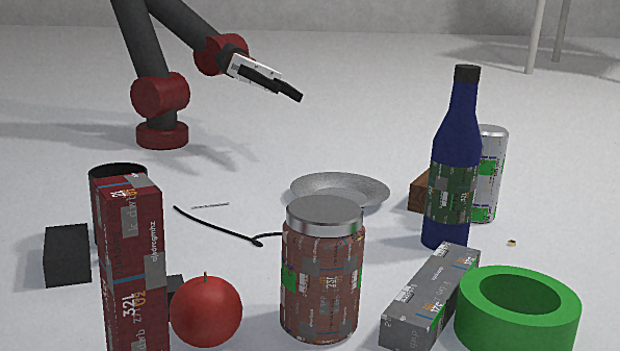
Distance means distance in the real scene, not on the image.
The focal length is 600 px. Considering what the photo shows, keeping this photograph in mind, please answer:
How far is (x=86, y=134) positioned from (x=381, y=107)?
706 millimetres

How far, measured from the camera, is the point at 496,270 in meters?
0.622

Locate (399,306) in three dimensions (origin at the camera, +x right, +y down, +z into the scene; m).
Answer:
(0.086, 0.126, 0.570)

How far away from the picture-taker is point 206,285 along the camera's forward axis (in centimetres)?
53.9

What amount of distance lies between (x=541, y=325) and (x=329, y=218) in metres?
0.210

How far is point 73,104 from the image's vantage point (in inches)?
55.25

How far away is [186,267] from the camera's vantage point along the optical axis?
0.696m

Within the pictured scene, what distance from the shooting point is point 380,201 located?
0.869 meters

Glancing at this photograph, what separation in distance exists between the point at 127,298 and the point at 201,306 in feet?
0.305

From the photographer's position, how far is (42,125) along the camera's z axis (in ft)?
4.028

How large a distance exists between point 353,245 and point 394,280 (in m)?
0.176

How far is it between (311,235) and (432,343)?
16.2 cm

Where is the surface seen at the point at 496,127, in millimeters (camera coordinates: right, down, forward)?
(259, -66, 834)

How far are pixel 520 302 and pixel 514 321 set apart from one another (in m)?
0.097

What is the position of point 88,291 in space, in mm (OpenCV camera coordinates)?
(-237, 124, 637)

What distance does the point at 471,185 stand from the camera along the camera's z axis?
737 mm

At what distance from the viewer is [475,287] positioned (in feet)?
1.920

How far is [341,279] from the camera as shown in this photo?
539 mm
